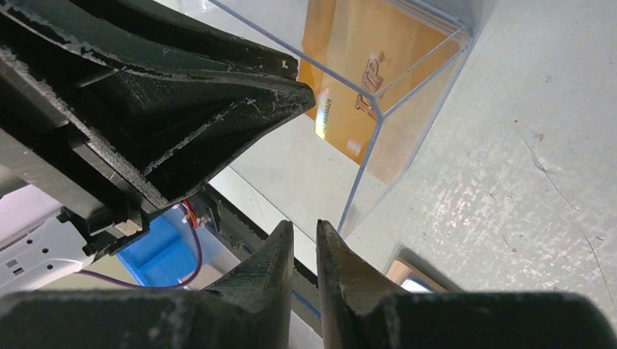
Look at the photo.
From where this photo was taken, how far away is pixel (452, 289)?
8.8 inches
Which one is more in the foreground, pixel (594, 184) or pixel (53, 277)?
pixel (594, 184)
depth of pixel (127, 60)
4.2 inches
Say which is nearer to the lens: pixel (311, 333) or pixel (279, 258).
pixel (279, 258)
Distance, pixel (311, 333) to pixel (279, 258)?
17.0 inches
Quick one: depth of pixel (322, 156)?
9.5 inches
